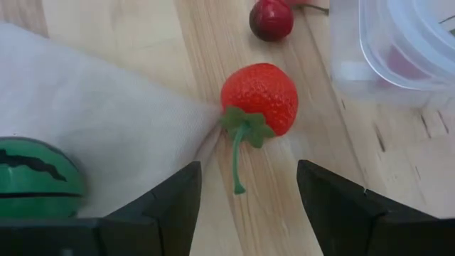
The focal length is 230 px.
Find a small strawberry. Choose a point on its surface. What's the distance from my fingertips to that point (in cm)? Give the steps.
Where the fingertips would meet: pixel (250, 168), depth ≈ 10.9 cm
Small strawberry: pixel (259, 99), depth ≈ 10.6 cm
Ahead = object depth − fingertip depth = 10.6 − 10.9 = -0.3 cm
Right of the fingertips ≈ 0.4 cm
Down from the fingertips ≈ -3.2 cm
Distance = √(ahead² + right² + down²) = √((-0.3)² + 0.4² + (-3.2)²) = 3.2 cm
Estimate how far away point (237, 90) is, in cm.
10.9
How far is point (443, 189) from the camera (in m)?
0.127
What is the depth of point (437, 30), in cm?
13.6
